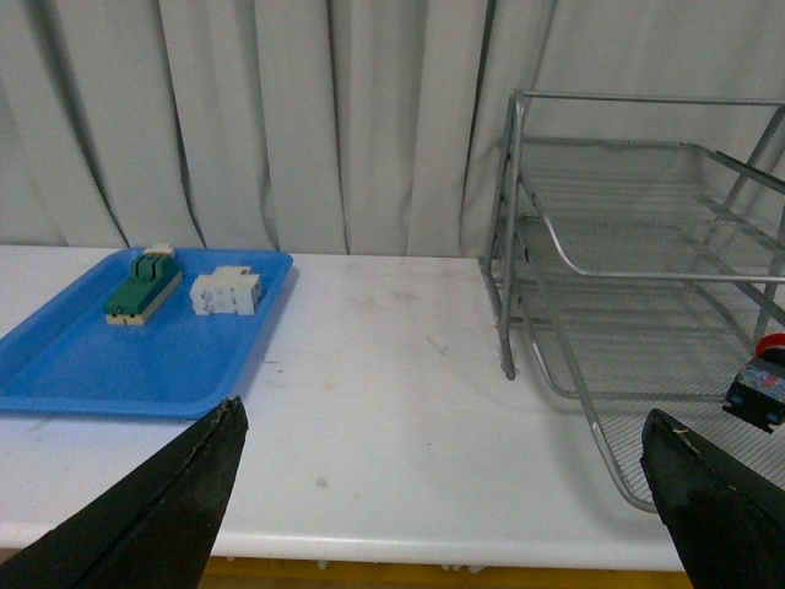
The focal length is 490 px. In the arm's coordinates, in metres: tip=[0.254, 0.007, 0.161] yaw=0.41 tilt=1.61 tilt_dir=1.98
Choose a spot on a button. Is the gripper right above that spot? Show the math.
Button: pixel (761, 390)
Going straight down, the gripper lands: below the picture
Offset right in the picture ~ 0.242 m
Offset up in the picture ~ 0.177 m
Picture right, in the arm's axes = (cos(yaw), sin(yaw)) = (cos(0.41), sin(0.41)) = (0.917, 0.399)
Picture up, in the arm's axes = (-sin(yaw), cos(yaw)) = (-0.399, 0.917)
Move = offset right * picture right + offset up * picture up = 0.242 * (0.917, 0.399) + 0.177 * (-0.399, 0.917) = (0.151, 0.259) m
Goal = tip + move = (0.254, 0.007) + (0.151, 0.259) = (0.405, 0.266) m
Length of the move = sqrt(0.151**2 + 0.259**2) = 0.300 m
Lined up (within 0.02 m)? 0.300 >= 0.02, so no
